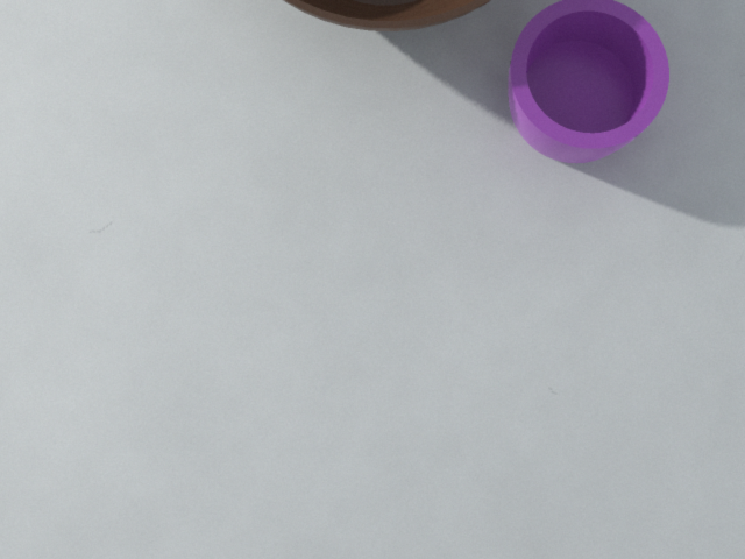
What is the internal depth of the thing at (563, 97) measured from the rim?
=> 20 mm
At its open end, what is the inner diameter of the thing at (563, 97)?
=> 37 mm
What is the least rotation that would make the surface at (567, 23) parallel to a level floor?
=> 86 degrees
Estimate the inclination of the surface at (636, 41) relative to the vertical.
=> 4 degrees
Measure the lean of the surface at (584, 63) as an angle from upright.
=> 90 degrees
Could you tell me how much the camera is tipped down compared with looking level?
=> 81 degrees
